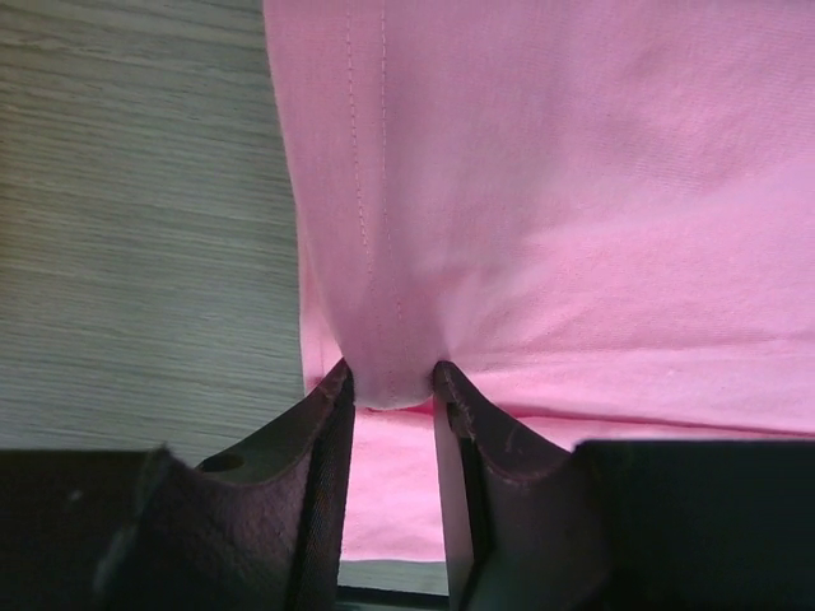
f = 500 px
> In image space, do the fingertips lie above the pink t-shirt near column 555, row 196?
No.
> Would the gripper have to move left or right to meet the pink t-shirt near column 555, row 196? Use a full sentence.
The pink t-shirt near column 555, row 196 lies to the gripper's right.
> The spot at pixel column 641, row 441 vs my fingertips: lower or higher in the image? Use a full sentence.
The spot at pixel column 641, row 441 is lower in the image.
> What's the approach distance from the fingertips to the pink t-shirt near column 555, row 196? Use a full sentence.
In the gripper's forward direction, the gap from the tips to the pink t-shirt near column 555, row 196 measures 2.3 centimetres.
